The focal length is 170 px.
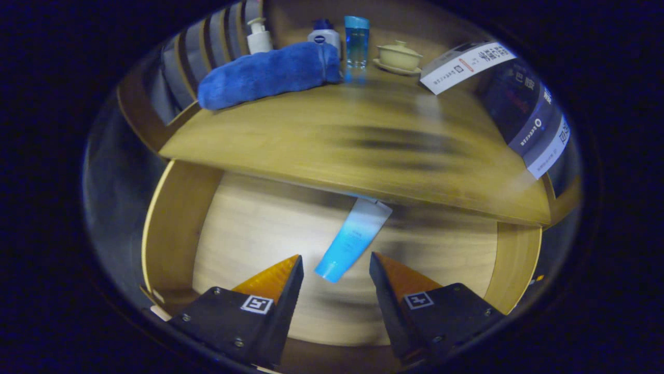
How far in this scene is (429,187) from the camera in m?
0.100

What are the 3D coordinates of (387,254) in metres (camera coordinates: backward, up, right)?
(-0.198, -0.089, 0.065)

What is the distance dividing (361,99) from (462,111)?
0.478ft

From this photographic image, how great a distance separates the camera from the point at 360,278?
18.9cm

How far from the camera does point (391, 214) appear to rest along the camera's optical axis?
213mm

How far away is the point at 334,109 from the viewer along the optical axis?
13.6cm

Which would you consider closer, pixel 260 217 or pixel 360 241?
pixel 360 241

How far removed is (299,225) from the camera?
21.3 centimetres

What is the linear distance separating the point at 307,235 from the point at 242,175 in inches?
5.94

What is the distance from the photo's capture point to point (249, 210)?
221mm

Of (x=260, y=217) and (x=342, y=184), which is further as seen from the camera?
(x=260, y=217)

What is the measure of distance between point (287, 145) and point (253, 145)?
0.029m

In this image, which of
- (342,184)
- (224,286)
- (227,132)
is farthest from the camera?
(224,286)

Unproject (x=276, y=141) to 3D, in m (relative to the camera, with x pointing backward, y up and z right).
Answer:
(-0.117, 0.045, -0.045)

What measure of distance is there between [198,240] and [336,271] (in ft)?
0.737

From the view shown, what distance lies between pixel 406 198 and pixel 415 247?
143mm

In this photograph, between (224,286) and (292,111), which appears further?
(224,286)

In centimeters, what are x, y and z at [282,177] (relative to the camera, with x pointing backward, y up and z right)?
(-10.5, 1.2, -3.4)

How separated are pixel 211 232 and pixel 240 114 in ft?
0.660

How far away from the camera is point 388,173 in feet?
0.341

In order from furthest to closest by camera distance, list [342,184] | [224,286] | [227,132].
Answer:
[224,286]
[227,132]
[342,184]

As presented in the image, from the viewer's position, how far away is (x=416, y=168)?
107mm

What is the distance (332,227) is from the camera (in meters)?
0.211
